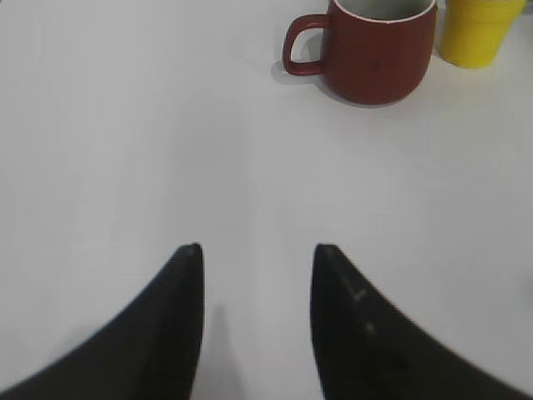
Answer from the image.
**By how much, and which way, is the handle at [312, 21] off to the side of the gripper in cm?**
4.9 centimetres to the right

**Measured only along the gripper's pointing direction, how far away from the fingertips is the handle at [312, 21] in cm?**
28.1 centimetres

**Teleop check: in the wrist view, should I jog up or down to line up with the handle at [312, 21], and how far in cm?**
3.4 centimetres up

